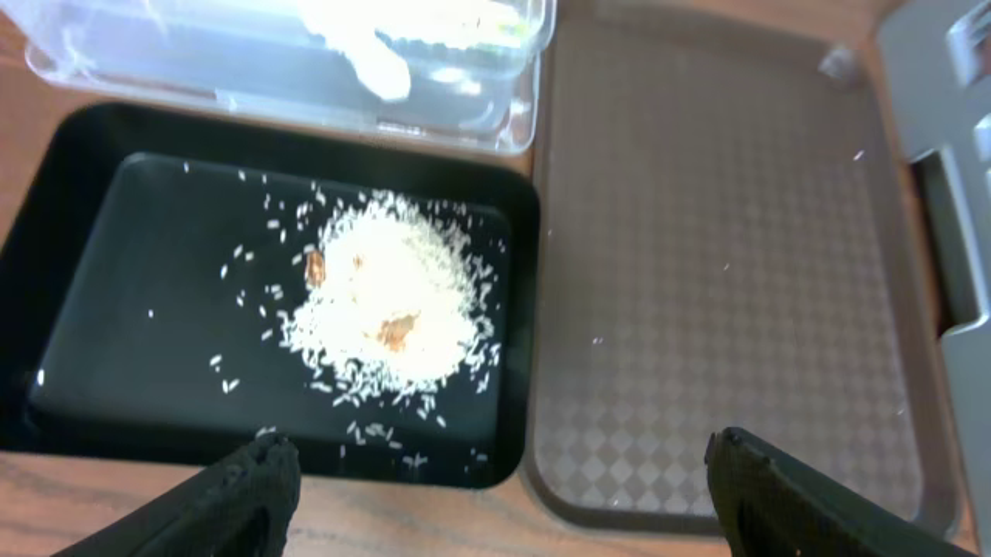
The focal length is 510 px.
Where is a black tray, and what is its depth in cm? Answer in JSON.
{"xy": [157, 180], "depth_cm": 30.8}
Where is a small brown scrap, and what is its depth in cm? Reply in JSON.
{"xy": [315, 260], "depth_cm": 30.8}
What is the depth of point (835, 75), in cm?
44.8
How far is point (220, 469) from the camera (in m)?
0.074
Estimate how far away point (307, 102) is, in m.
0.339
